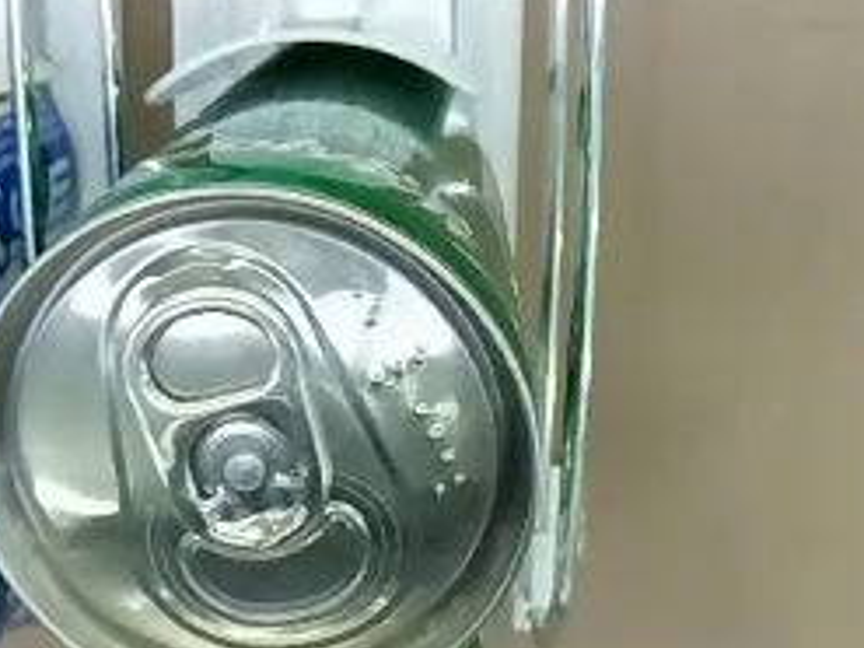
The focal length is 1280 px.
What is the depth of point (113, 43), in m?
0.23
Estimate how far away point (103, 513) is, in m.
0.11
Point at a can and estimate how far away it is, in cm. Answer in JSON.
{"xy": [253, 436], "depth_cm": 10.8}
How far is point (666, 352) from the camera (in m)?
0.26
